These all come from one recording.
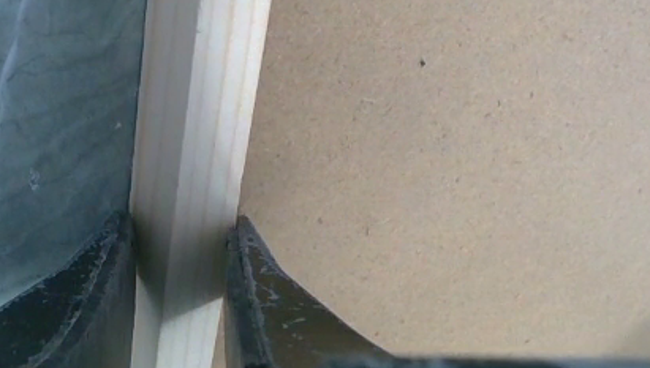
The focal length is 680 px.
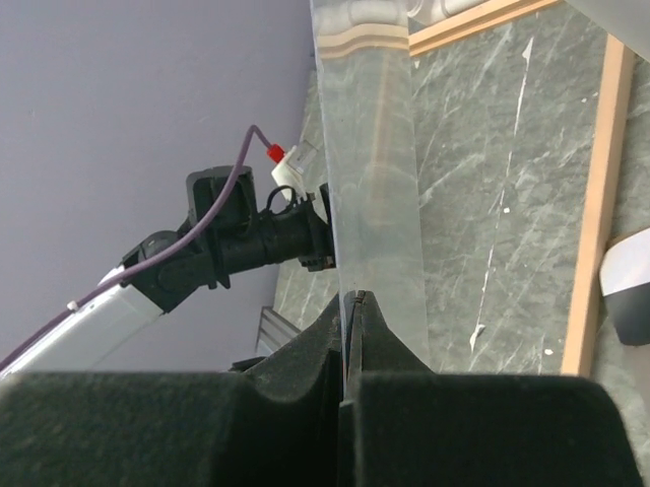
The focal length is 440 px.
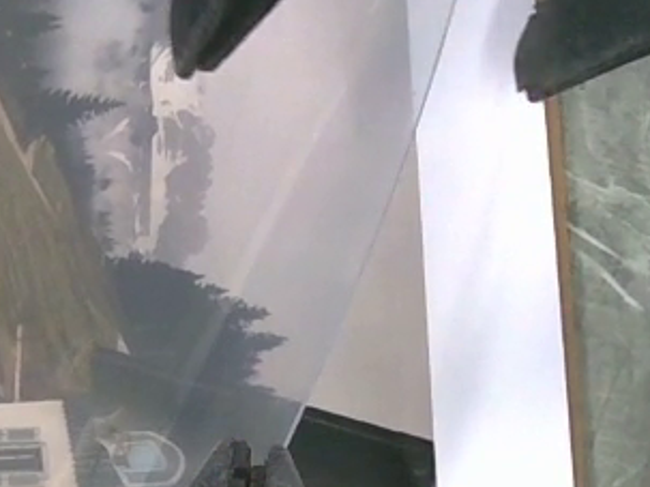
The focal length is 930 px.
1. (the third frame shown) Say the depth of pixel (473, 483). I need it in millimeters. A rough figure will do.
258 mm
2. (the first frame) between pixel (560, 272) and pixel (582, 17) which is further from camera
pixel (560, 272)
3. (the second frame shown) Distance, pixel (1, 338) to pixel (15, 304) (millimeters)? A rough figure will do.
54 mm
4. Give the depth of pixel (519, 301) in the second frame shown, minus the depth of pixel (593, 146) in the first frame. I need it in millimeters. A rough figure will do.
155 mm
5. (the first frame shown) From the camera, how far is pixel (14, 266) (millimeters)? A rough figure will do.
135 mm
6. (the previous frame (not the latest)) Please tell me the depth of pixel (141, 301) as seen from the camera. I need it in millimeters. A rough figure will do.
467 mm
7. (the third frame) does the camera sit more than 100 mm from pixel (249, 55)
yes
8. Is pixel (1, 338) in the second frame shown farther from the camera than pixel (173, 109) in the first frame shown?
yes
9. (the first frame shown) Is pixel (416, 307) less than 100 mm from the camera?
no
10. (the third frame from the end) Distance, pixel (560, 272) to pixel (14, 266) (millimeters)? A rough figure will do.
216 mm
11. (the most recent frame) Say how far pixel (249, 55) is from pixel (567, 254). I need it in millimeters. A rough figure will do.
116 mm
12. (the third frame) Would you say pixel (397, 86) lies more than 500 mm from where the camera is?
no
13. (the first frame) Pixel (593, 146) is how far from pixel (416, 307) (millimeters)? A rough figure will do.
83 mm
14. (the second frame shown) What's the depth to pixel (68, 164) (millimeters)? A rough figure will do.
726 mm
